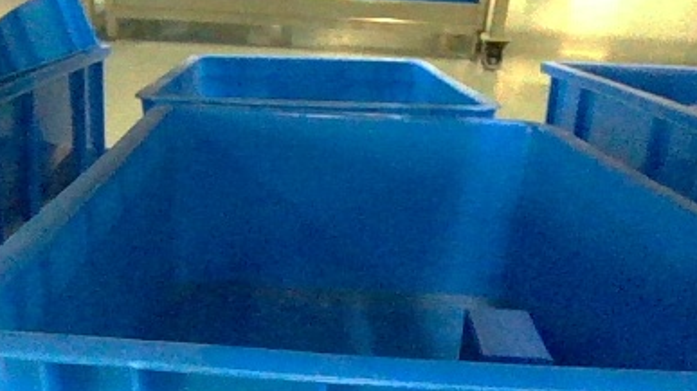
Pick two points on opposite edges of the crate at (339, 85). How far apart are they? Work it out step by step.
Physical size ≈ 32.1 cm
Edges: (154, 83), (467, 87)
Size in the image = √((467 − 154)² + (87 − 83)²) = 313 px
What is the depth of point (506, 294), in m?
0.613
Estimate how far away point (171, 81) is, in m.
0.775
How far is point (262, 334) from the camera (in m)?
0.574
